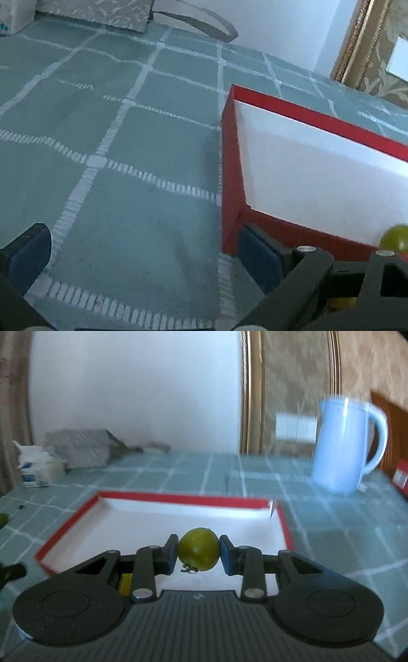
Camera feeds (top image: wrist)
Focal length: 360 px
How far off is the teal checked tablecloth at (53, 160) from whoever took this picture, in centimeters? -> 21.8 centimeters
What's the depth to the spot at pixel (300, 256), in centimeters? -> 10.7 centimeters
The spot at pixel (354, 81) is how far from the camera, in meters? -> 0.760 meters
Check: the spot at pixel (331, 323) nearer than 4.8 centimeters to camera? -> no
